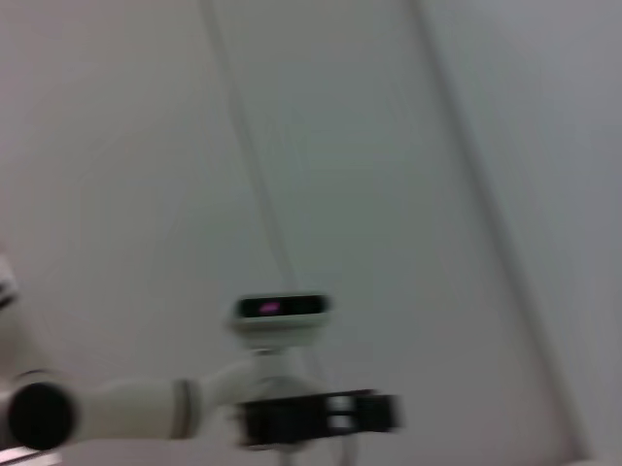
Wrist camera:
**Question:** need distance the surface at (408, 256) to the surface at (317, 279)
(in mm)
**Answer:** Best guess: 157mm.

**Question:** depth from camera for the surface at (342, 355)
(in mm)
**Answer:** Somewhere near 907mm.

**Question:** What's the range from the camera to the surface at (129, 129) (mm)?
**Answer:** It's roughly 881mm from the lens.

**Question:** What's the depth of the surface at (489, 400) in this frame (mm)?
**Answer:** I'd estimate 945mm.

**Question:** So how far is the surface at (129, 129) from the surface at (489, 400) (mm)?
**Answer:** Approximately 698mm.

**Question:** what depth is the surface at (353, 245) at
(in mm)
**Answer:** Looks like 937mm.

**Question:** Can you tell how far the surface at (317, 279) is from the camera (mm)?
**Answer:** The surface at (317, 279) sits about 915mm away.

